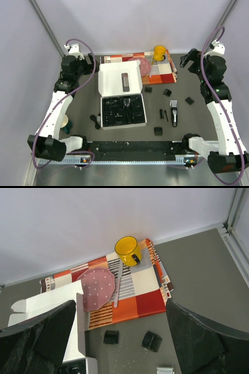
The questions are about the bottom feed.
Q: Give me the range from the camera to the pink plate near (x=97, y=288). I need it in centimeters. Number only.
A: 61.2
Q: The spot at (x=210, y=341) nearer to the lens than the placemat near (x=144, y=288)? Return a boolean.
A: true
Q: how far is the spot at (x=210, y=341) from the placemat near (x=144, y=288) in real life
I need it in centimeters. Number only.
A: 47.2
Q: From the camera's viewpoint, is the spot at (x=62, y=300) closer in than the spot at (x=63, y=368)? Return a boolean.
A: false
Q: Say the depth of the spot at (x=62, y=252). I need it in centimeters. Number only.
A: 67.7
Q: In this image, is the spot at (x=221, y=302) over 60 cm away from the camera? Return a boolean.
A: false
